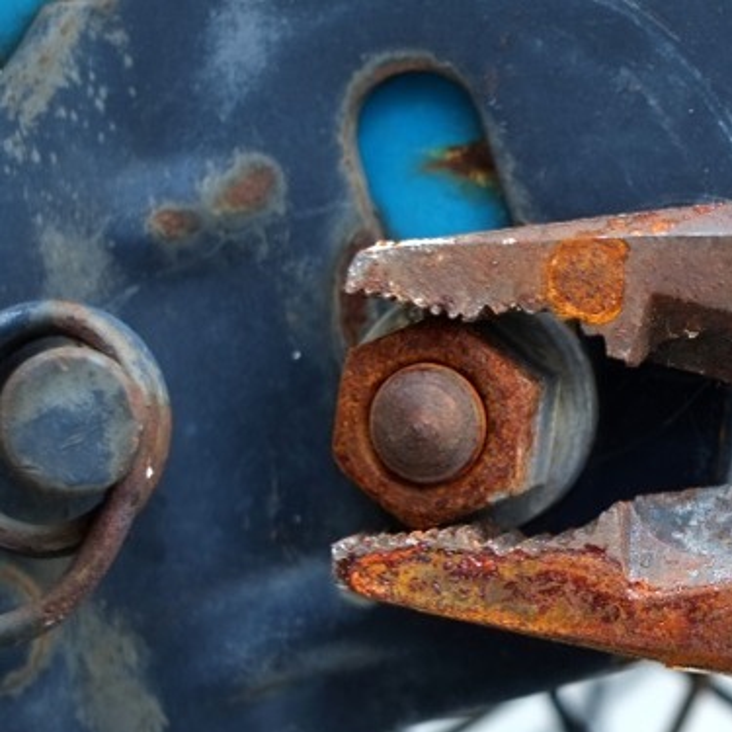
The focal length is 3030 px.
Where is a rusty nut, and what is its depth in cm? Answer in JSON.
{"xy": [436, 422], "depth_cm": 24.4}
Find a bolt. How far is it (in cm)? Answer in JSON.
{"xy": [428, 424], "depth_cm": 24.4}
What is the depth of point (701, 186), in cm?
25.6
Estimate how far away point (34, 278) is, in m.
0.259
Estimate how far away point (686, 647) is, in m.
0.244
